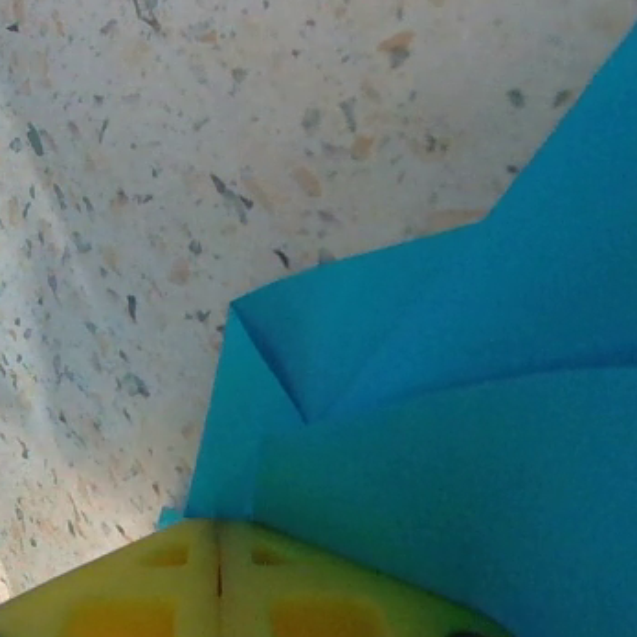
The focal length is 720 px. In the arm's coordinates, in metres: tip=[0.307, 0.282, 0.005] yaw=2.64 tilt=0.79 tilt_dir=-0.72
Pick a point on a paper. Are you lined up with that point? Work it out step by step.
Paper: at (542, 393)
Spot straight below the gripper: (234, 550)
Gap right in the picture ≈ 0.037 m
Gap up in the picture ≈ 0.036 m
Picture right, in the arm's axes = (cos(yaw), sin(yaw)) = (cos(2.64), sin(2.64)) = (-0.877, 0.481)
Picture up, in the arm's axes = (-sin(yaw), cos(yaw)) = (-0.481, -0.877)
Move = gap right × picture right + gap up × picture up = 0.037 × (-0.877, 0.481) + 0.036 × (-0.481, -0.877) = (-0.050, -0.014) m
Target = tip + move = (0.307, 0.282) + (-0.050, -0.014) = (0.257, 0.268) m
Distance to move = √((-0.050)² + (-0.014)²) = 0.052 m
Lined up (within 0.02 m)? 0.052 ≥ 0.02, so no
